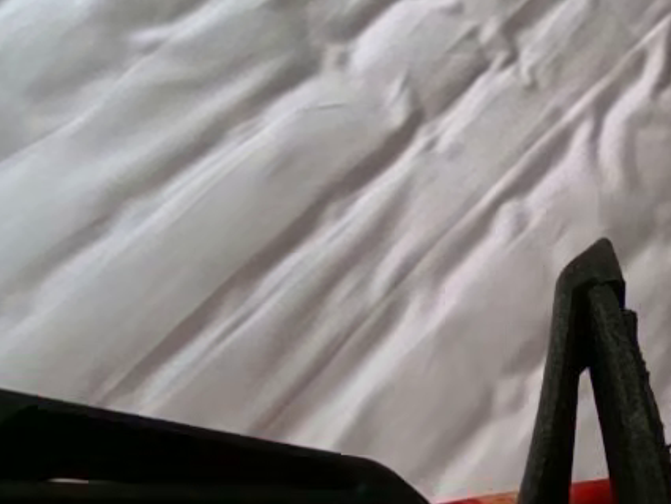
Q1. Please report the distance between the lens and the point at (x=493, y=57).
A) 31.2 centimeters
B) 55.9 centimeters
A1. B

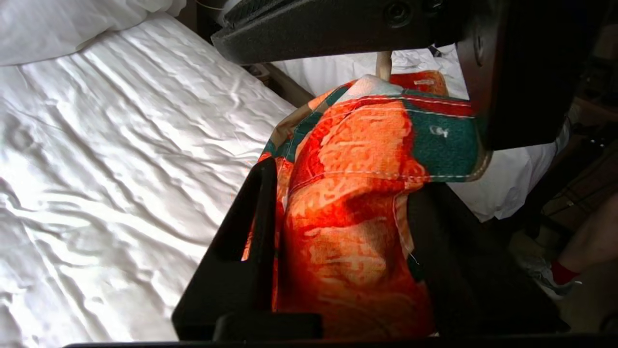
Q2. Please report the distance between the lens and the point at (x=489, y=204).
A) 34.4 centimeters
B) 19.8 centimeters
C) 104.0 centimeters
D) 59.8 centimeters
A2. C

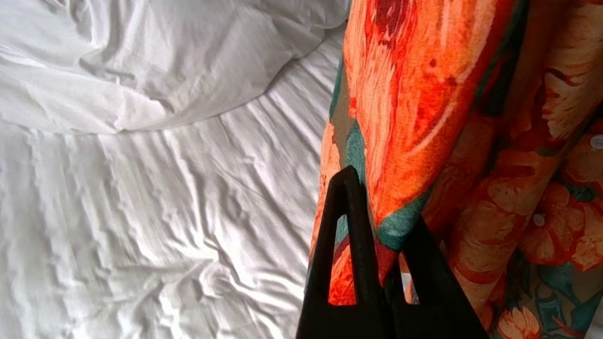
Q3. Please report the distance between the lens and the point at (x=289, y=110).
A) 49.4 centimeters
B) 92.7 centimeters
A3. B

